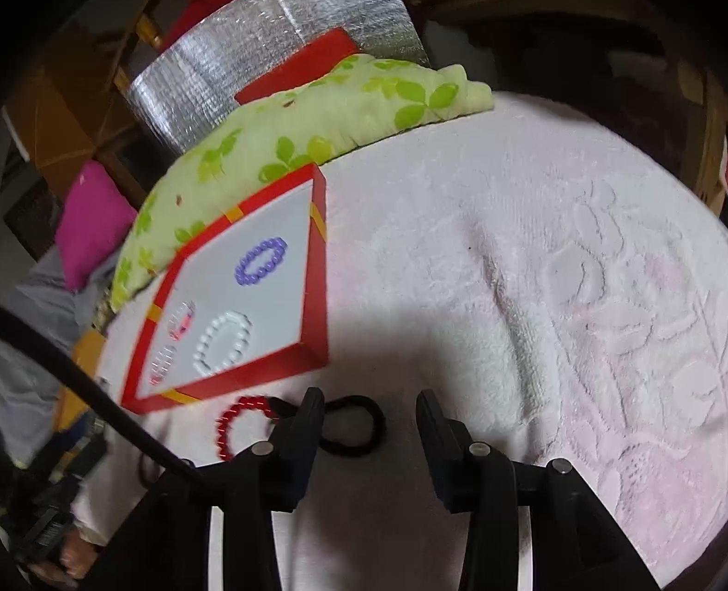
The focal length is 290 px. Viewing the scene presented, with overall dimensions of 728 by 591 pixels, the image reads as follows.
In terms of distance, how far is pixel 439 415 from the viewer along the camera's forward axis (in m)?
0.09

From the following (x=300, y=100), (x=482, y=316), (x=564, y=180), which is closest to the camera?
(x=482, y=316)

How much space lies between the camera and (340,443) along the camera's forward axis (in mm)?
136

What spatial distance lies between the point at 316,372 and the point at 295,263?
11.2 cm

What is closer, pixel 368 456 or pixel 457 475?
pixel 457 475

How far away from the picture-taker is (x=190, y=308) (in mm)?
293

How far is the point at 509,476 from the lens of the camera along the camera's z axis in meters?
0.06

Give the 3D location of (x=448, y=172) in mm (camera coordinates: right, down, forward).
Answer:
(85, -126, 261)

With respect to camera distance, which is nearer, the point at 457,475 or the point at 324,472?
the point at 457,475

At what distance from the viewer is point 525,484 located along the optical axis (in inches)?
2.32

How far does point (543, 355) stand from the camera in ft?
0.39

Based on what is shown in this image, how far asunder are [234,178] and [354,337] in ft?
1.20

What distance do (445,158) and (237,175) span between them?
0.31 metres

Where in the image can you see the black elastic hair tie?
[358,428]

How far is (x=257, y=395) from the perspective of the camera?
177 millimetres

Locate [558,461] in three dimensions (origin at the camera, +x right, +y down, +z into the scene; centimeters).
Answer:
(6.0, 4.9, 6.1)

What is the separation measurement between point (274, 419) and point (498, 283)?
0.16m

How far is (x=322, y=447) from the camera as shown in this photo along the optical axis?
13.7 cm
